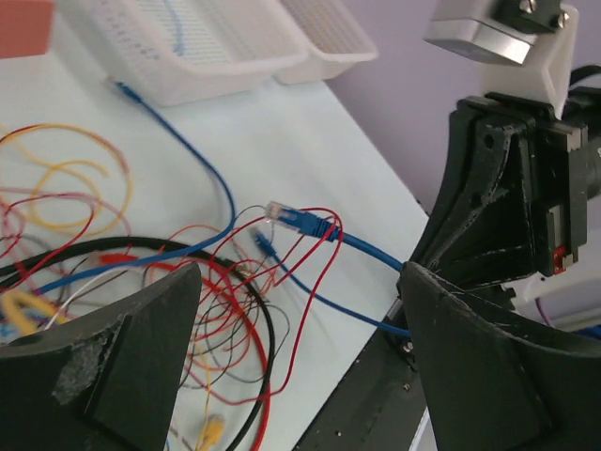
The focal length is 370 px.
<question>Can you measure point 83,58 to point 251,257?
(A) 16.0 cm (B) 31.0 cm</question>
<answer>B</answer>
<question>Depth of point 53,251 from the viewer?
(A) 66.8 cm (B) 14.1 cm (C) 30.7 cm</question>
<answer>C</answer>
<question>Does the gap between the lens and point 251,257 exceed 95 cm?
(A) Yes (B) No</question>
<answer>B</answer>
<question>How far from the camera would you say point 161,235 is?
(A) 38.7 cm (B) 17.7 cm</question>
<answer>A</answer>
